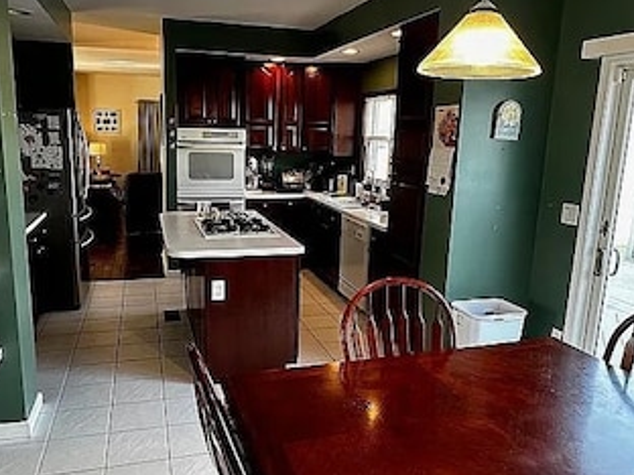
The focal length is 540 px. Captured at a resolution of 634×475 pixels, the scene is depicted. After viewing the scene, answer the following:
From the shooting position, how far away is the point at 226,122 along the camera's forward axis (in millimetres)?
5604

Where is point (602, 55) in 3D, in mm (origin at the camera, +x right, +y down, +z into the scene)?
(1500, -964, 2936)

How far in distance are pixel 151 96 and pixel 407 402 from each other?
358 inches

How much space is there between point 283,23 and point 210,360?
11.9 ft

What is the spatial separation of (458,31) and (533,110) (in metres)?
1.77

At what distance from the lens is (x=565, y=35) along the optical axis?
320 cm

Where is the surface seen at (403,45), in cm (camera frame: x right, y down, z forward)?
(60, -138, 391)

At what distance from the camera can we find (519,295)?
138 inches

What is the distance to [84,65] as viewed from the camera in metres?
8.43

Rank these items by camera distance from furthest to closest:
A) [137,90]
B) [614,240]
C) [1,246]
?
[137,90], [614,240], [1,246]

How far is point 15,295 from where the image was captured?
8.32 feet

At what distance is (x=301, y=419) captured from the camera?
151 centimetres

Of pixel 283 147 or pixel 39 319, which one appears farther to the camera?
pixel 283 147

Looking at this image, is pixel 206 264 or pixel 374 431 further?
pixel 206 264

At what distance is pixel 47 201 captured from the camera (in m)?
4.32

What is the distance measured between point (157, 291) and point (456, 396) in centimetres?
404

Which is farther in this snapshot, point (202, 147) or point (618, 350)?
point (202, 147)

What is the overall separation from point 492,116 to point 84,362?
304cm

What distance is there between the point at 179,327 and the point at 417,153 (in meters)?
2.29

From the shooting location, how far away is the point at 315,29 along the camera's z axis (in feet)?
18.3

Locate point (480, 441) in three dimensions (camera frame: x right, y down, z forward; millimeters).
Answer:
(424, 538, 1441)

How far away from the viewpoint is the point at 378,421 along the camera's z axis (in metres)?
1.51

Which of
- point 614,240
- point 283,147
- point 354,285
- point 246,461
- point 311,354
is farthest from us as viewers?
point 283,147
